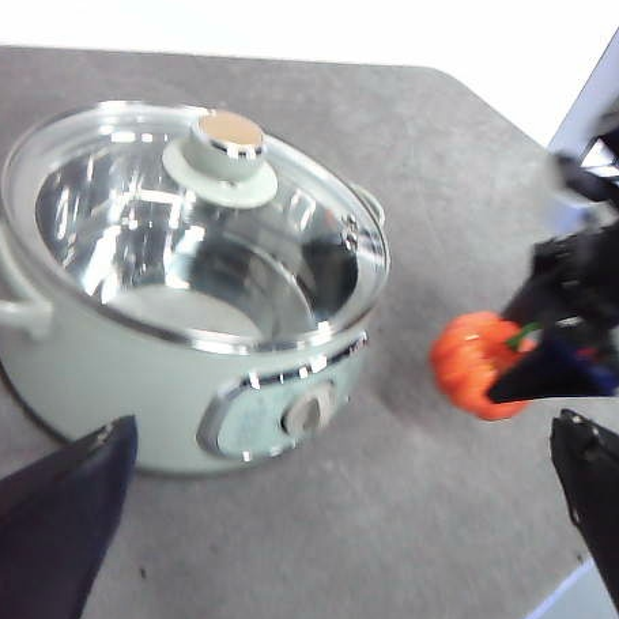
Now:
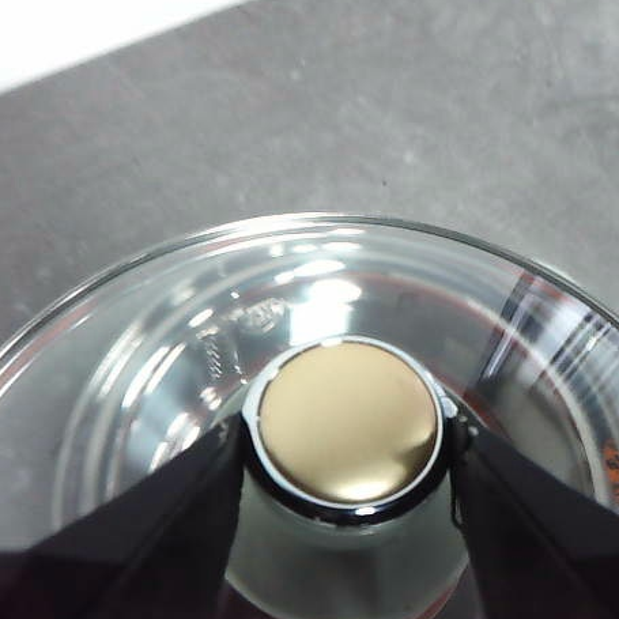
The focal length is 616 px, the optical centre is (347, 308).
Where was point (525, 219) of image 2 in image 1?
hidden
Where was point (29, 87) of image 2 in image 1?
[12, 49]
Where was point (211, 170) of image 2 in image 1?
hidden
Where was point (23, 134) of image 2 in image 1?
out of view
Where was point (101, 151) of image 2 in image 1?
[58, 98]
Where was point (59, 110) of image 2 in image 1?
[32, 68]
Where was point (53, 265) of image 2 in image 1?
out of view
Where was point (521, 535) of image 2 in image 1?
on the gripper
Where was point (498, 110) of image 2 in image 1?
[365, 167]
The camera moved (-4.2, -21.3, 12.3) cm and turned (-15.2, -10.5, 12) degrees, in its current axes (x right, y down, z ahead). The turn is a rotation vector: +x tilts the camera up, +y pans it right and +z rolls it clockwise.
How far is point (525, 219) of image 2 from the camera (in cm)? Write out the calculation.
Match in image 1: hidden, so can't triangulate
Depth by eye ≈ 52.1 cm
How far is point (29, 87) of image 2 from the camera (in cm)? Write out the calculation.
Match in image 1: (12, 49)
Lens distortion: small
Without the rotation = (12, 49) rotated by (15.2, 10.5, -12) degrees = (47, -62)
Disparity in y = -62 - 87 = -149 px
Pixels from centre = -62 - 308 = -370 px
Depth = (focal length × move down - pixels from centre × move ahead) / disparity = (616 × (-21.3) - (-370) × 12.3) / (-149) = (-13120.8 - (-4551)) / (-149) = -8569.8 / (-149) = 57.5 cm
